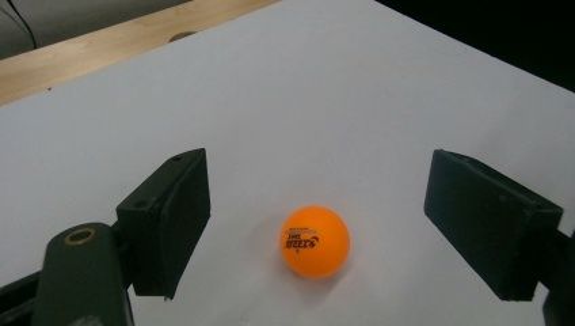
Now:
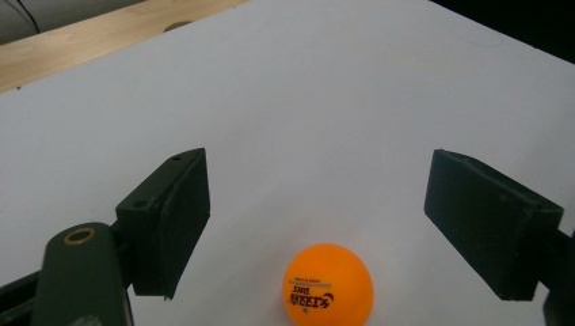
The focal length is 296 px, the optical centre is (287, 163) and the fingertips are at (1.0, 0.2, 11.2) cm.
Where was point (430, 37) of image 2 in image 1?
[404, 47]
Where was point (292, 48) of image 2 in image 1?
[285, 56]
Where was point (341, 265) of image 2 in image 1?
[324, 218]
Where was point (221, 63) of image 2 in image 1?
[222, 68]
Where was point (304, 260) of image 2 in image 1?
[296, 216]
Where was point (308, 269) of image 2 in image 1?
[299, 221]
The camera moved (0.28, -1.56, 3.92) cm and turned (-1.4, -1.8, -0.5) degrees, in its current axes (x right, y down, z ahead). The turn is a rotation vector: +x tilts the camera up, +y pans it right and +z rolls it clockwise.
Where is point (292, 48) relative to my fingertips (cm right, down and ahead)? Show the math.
Same point in image 1: (285, 56)
Lens distortion: small
With the camera's turn undone = (285, 56) rotated by (1.4, 1.8, 0.5) degrees = (295, 48)
Disparity in x = 295 - 292 = 3 px, too small to triangulate
Estimated depth ≈ 27.1 cm
Right of the camera = (x - centre x) · depth / focal length = (292 - 287) · 27.1 / 296 = 0.5 cm
Down from the camera = (y - centre y) · depth / focal length = (48 - 163) · 27.1 / 296 = -10.5 cm
From the fingertips = (right, down, depth) - fingertips = (0.5, -10.5, 27.1) - (1.0, 0.2, 11.2) = (-0.5, -10.7, 15.9) cm
If I closed now, would that point be between the fingertips? no
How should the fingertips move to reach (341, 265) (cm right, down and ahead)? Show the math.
Same point in image 1: (324, 218)
Lens distortion: small
With the camera's turn undone = (324, 218) rotated by (1.4, 1.8, 0.5) degrees = (333, 211)
Disparity in y = 211 - 265 = -54 px
Pixels from centre = 211 - 163 = 48 px
Depth = (focal length · move down - pixels from centre · move ahead) / disparity = (296 · (-1.56) - 48 · 3.92) / (-54) = (-461.76 - 188.16) / (-54) = -649.92 / (-54) = 12.0 cm
Right of the camera = (x - centre x) · depth / focal length = (341 - 287) · 12.0 / 296 = 2.2 cm
Down from the camera = (y - centre y) · depth / focal length = (265 - 163) · 12.0 / 296 = 4.1 cm
From the fingertips = (right, down, depth) - fingertips = (2.2, 4.1, 12.0) - (1.0, 0.2, 11.2) = (1.2, 3.9, 0.8) cm
If I closed now, would that point be between the fingertips? no
